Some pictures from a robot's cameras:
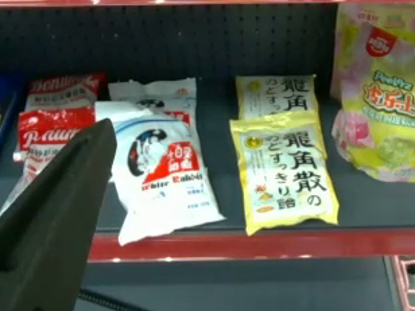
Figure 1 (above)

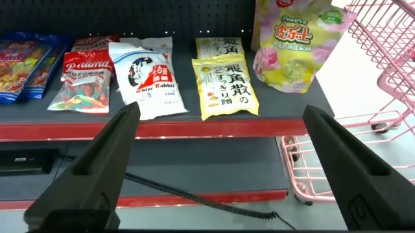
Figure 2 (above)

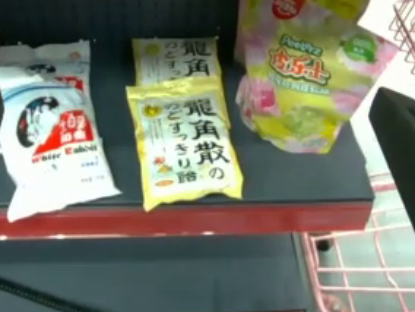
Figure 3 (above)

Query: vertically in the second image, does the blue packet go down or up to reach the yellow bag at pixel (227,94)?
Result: down
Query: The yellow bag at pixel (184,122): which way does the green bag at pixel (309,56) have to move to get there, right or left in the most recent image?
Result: left
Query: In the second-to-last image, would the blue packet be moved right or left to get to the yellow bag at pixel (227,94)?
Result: right
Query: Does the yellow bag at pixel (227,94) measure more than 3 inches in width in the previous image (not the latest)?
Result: yes
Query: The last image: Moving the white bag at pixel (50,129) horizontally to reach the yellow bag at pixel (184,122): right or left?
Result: right
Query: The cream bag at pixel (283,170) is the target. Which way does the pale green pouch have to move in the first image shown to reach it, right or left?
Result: left
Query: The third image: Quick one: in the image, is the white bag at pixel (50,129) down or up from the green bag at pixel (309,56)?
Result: down
